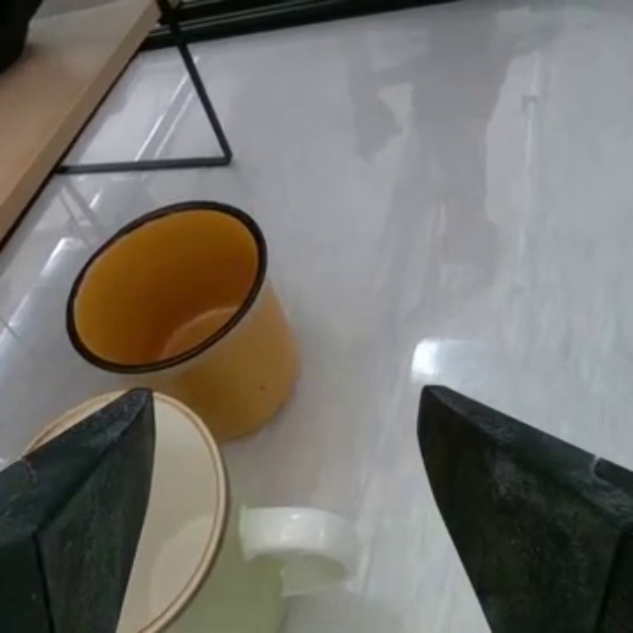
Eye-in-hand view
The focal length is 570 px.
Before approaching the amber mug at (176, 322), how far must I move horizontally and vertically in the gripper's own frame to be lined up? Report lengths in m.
left 0.052 metres, down 0.073 metres
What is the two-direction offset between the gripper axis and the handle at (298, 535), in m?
right 0.010 metres, down 0.077 metres
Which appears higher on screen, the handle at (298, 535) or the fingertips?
the fingertips
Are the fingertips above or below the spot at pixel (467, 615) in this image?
above
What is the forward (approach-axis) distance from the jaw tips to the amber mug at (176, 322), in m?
~0.256 metres
